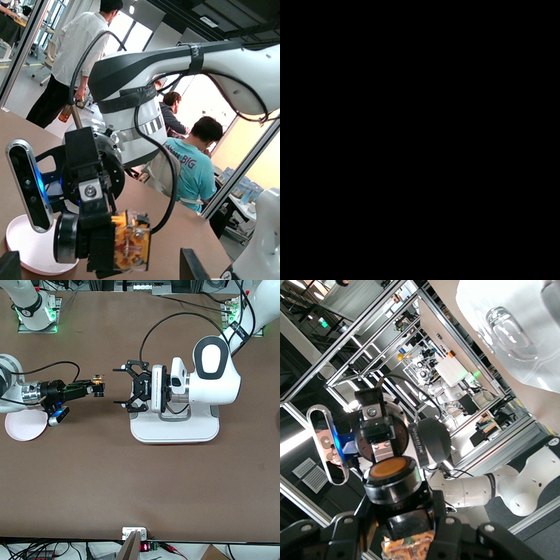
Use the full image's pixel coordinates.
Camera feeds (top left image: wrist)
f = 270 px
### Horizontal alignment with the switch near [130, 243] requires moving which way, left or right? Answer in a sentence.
In the photo, the switch near [130, 243] is found to the right of the gripper.

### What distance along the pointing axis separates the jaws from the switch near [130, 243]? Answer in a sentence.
In the pointing direction, the distance still to close between the jaws and the switch near [130, 243] is 5.2 inches.

